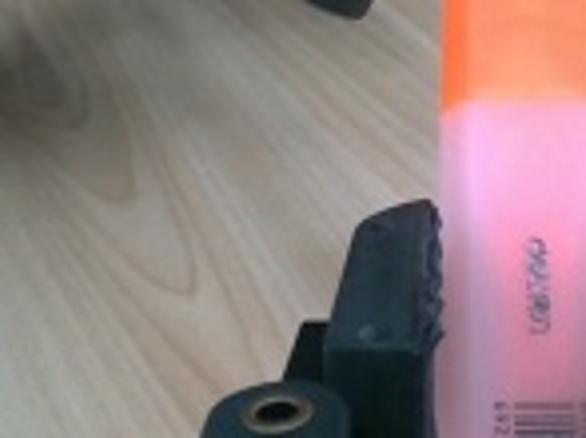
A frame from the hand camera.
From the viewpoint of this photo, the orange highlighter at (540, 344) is 8 centimetres away.
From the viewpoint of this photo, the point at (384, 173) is 22 centimetres away.
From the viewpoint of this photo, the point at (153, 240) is 23 centimetres away.
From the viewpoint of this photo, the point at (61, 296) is 22 centimetres away.
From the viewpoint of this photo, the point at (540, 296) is 9 centimetres away.
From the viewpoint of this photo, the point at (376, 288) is 8 centimetres away.
